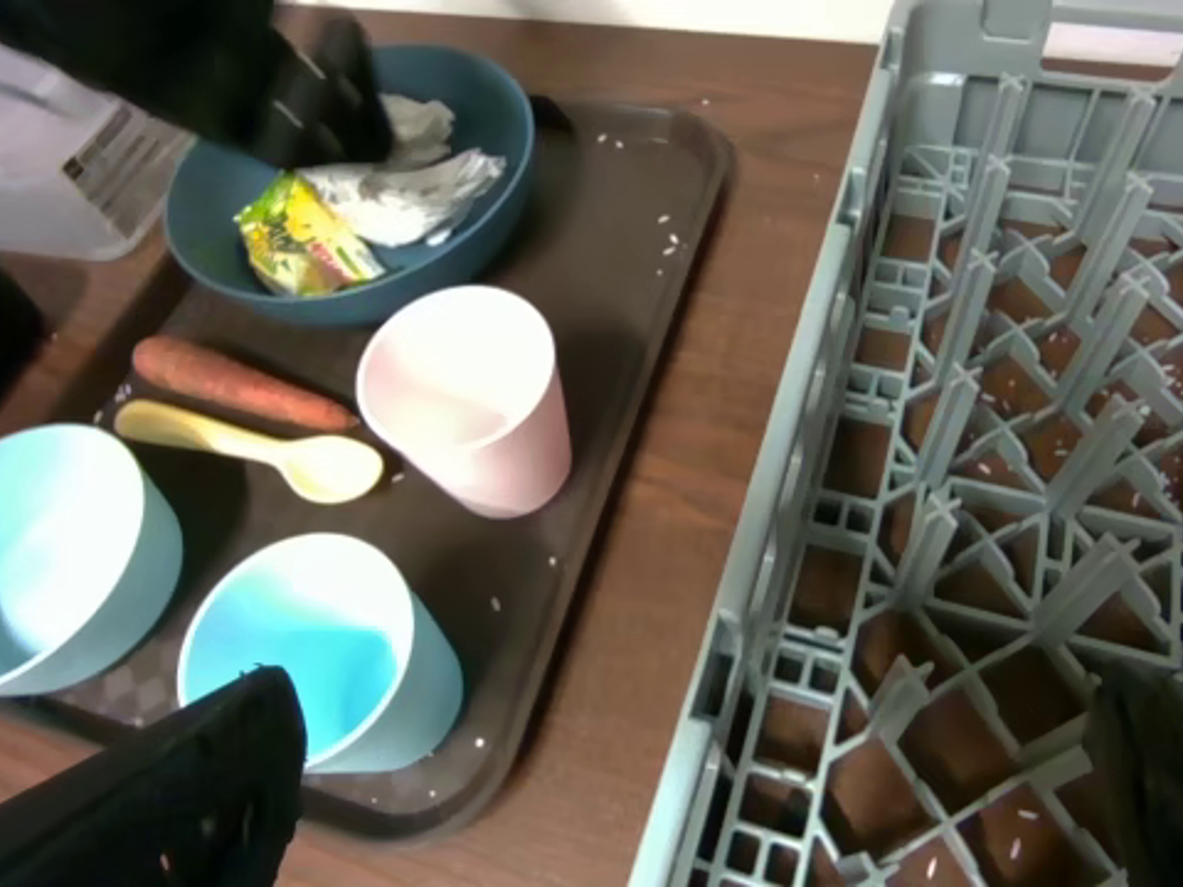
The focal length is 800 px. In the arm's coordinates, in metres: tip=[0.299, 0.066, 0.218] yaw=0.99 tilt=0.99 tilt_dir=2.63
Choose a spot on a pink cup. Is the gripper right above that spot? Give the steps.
Pink cup: at (459, 383)
Going straight down, the gripper lands at: (749, 870)
Offset right in the image ≈ -0.115 m
Offset up in the image ≈ 0.182 m
Image right, in the arm's axes = (cos(yaw), sin(yaw)) = (cos(0.99), sin(0.99)) = (0.549, 0.836)
Image up, in the arm's axes = (-sin(yaw), cos(yaw)) = (-0.836, 0.549)
Move = offset right × image right + offset up × image up = -0.115 × (0.549, 0.836) + 0.182 × (-0.836, 0.549) = (-0.215, 0.004) m
Target = tip + move = (0.299, 0.066) + (-0.215, 0.004) = (0.084, 0.070) m
Distance to move = √((-0.215)² + 0.004²) = 0.215 m
Lined up (within 0.02 m)? 0.215 ≥ 0.02, so no
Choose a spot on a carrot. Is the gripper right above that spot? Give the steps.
Carrot: at (181, 368)
Going straight down, the gripper lands at: (749, 870)
Offset right in the image ≈ -0.271 m
Offset up in the image ≈ 0.218 m
Image right, in the arm's axes = (cos(yaw), sin(yaw)) = (cos(0.99), sin(0.99)) = (0.549, 0.836)
Image up, in the arm's axes = (-sin(yaw), cos(yaw)) = (-0.836, 0.549)
Move = offset right × image right + offset up × image up = -0.271 × (0.549, 0.836) + 0.218 × (-0.836, 0.549) = (-0.331, -0.107) m
Target = tip + move = (0.299, 0.066) + (-0.331, -0.107) = (-0.032, -0.041) m
Distance to move = √((-0.331)² + (-0.107)²) = 0.348 m
Lined up (within 0.02 m)? 0.348 ≥ 0.02, so no
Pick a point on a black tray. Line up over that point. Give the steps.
Black tray: at (494, 570)
Going straight down, the gripper lands at: (749, 870)
Offset right in the image ≈ -0.106 m
Offset up in the image ≈ 0.117 m
Image right, in the arm's axes = (cos(yaw), sin(yaw)) = (cos(0.99), sin(0.99)) = (0.549, 0.836)
Image up, in the arm's axes = (-sin(yaw), cos(yaw)) = (-0.836, 0.549)
Move = offset right × image right + offset up × image up = -0.106 × (0.549, 0.836) + 0.117 × (-0.836, 0.549) = (-0.156, -0.024) m
Target = tip + move = (0.299, 0.066) + (-0.156, -0.024) = (0.143, 0.042) m
Distance to move = √((-0.156)² + (-0.024)²) = 0.158 m
Lined up before moving (within 0.02 m)? 0.158 ≥ 0.02, so no
